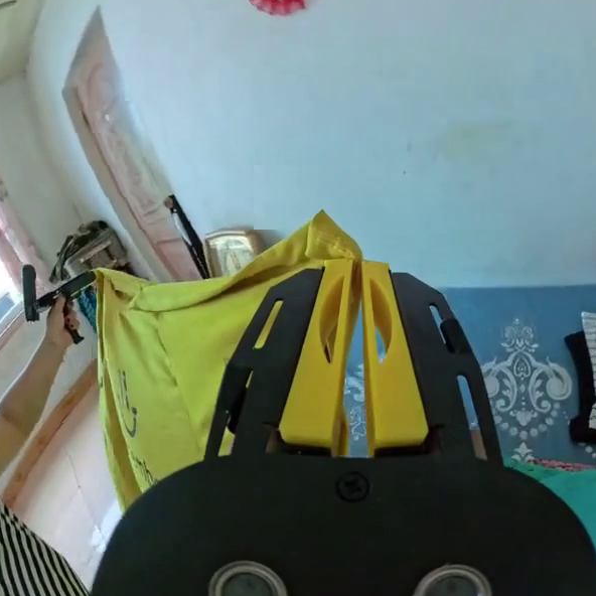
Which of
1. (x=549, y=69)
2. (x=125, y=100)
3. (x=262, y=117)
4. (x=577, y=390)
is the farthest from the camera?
(x=125, y=100)

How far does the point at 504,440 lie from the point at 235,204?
142.0 centimetres

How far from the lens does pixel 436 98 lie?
587 millimetres

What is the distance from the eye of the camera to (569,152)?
453mm

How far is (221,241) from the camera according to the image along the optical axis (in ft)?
4.88

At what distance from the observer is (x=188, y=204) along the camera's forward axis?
5.158 ft

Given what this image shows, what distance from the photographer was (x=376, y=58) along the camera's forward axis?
1.950 ft

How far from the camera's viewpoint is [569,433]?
43.0 cm

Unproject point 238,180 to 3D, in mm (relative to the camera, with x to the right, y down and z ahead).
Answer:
(-293, -533, 1232)

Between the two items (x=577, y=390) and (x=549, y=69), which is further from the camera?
(x=577, y=390)

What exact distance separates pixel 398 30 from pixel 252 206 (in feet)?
3.15

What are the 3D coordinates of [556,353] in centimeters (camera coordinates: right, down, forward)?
(73.6, 18.7, 58.5)

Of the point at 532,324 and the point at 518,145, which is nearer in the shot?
the point at 518,145

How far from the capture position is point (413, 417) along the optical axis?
0.06m

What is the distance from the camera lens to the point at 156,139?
1374 mm

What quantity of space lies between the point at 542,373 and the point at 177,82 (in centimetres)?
180.9

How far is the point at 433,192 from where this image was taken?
79.1cm

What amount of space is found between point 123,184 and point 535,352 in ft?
9.61

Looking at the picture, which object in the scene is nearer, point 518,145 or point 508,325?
point 518,145

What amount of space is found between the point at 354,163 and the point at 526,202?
582 mm

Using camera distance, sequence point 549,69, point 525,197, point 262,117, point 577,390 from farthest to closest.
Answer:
point 262,117 > point 525,197 > point 577,390 > point 549,69

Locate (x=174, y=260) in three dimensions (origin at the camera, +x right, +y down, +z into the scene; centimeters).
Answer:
(-111.1, -31.4, 241.3)

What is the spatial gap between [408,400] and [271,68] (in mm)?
1089
